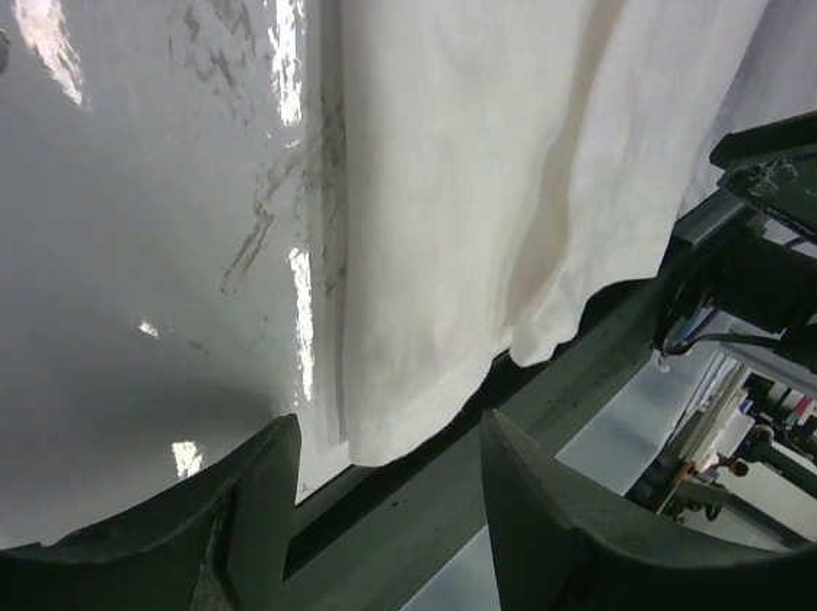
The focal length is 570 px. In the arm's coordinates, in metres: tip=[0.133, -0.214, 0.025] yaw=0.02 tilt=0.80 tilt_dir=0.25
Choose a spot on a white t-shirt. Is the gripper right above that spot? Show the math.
White t-shirt: at (501, 191)
Spot straight below the gripper: (352, 396)
Offset right in the image ~ 0.063 m
Offset up in the image ~ 0.038 m
Image right, in the arm's axes = (cos(yaw), sin(yaw)) = (cos(0.02), sin(0.02)) = (1.000, 0.020)
Image up, in the arm's axes = (-sin(yaw), cos(yaw)) = (-0.020, 1.000)
Move = offset right * image right + offset up * image up = 0.063 * (1.000, 0.020) + 0.038 * (-0.020, 1.000) = (0.062, 0.039) m
Goal = tip + move = (0.133, -0.214) + (0.062, 0.039) = (0.195, -0.175) m
Distance to move = sqrt(0.062**2 + 0.039**2) = 0.073 m
Lined up (within 0.02 m)? 0.073 >= 0.02, so no
